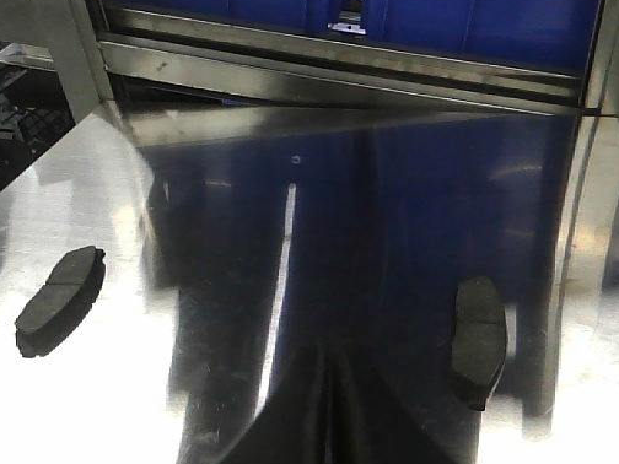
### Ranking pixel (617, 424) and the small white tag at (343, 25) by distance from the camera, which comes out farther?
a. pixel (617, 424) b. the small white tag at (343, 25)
b

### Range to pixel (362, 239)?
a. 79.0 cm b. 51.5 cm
b

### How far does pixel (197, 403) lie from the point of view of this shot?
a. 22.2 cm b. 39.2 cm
b

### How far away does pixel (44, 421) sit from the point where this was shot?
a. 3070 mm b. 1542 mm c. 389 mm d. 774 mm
c

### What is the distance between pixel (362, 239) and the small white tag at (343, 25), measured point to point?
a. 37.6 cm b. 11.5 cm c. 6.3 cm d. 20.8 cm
a

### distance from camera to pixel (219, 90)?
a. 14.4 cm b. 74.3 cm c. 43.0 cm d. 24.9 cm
b

